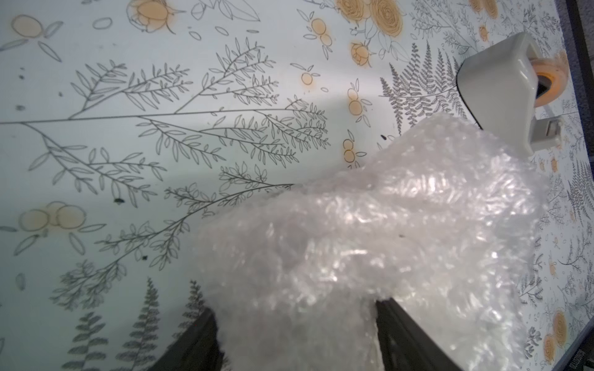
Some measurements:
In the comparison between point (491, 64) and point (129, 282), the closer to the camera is point (129, 282).
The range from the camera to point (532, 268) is 0.248 m.
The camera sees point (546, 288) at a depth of 0.258 m.
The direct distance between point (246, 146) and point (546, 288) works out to 0.391 m.
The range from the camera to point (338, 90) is 0.153 m.
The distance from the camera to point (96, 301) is 0.086 m.
